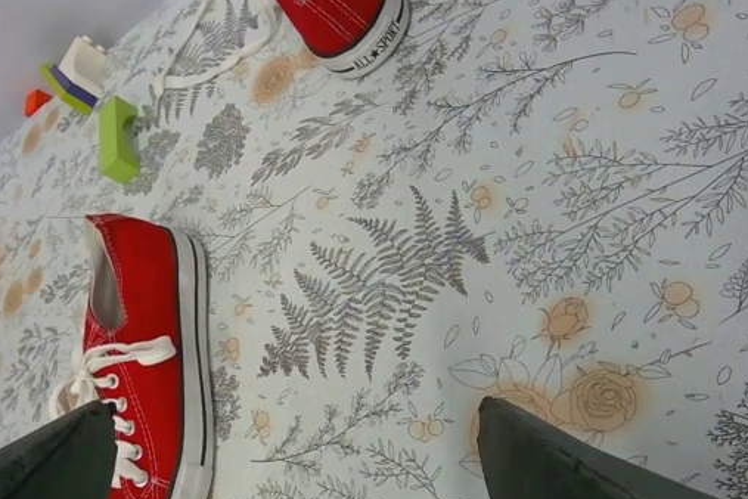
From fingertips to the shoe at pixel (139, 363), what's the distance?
26.2 cm

